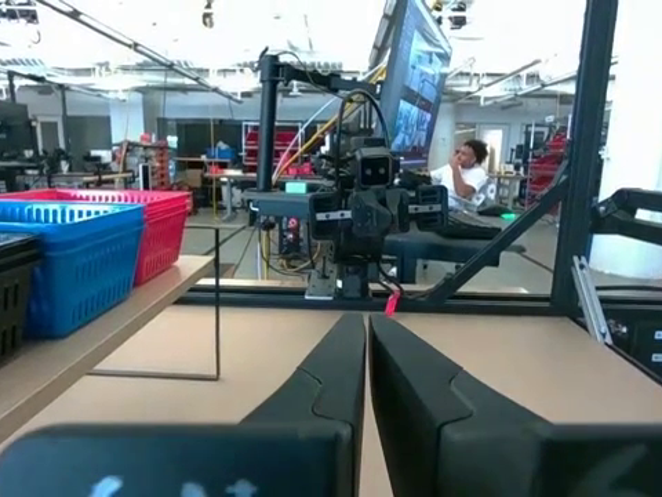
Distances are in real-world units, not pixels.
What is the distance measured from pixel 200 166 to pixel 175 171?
232 mm

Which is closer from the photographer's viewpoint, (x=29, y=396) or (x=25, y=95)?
(x=29, y=396)

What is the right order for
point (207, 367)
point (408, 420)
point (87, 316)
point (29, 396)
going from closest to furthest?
1. point (408, 420)
2. point (29, 396)
3. point (87, 316)
4. point (207, 367)

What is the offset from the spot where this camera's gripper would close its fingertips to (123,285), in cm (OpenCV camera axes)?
(-17.7, 0.9, 24.9)

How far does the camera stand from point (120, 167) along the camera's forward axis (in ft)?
12.818

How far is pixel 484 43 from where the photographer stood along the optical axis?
12.031 ft

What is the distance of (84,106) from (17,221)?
4.240 m

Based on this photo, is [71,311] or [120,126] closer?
[71,311]

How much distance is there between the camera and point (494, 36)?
364.2cm

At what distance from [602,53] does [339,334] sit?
620 mm

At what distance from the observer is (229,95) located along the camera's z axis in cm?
403.3

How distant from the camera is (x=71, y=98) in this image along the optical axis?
3.955 m

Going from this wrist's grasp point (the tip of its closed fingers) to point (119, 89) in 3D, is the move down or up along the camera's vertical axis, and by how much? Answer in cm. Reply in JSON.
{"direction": "up", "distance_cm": 144.4}

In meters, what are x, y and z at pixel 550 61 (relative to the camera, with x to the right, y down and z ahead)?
(1.807, -1.534, 3.676)

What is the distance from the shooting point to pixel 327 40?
12.904 ft

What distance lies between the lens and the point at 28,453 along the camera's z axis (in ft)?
0.112

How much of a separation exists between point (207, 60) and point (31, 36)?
1509 mm

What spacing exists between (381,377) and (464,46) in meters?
4.120

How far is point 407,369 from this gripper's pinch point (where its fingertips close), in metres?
0.035

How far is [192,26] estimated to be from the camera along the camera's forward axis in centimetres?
388.1

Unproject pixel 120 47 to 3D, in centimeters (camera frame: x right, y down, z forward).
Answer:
(-185.2, -176.5, 390.0)

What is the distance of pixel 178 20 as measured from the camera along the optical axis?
3.866 meters

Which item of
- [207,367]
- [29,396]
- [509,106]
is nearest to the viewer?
[29,396]

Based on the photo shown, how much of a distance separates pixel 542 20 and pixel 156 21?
3.235 metres

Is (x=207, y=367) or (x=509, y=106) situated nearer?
(x=207, y=367)

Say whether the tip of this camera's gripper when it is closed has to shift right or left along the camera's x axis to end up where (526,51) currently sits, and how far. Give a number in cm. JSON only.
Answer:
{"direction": "right", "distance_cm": 159.0}

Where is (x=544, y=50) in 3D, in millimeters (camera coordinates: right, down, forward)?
(1740, -1615, 3654)
